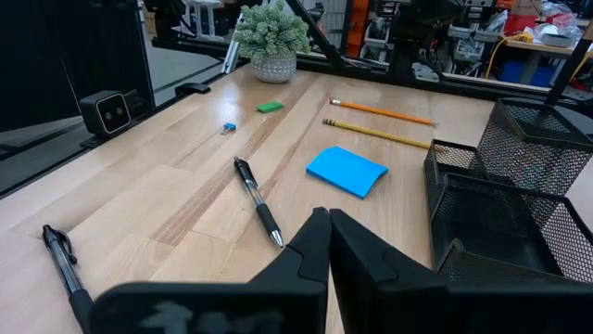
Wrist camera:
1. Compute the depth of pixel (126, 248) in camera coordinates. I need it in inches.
Close to 9.8 in.
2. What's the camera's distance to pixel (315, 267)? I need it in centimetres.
That's 6.4 cm.
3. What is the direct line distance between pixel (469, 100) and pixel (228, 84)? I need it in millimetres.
Just about 501 mm.
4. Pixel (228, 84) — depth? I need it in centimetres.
It's 60.0 cm away.
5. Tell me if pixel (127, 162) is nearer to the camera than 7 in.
no
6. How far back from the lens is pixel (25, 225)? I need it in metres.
That's 0.259 m.
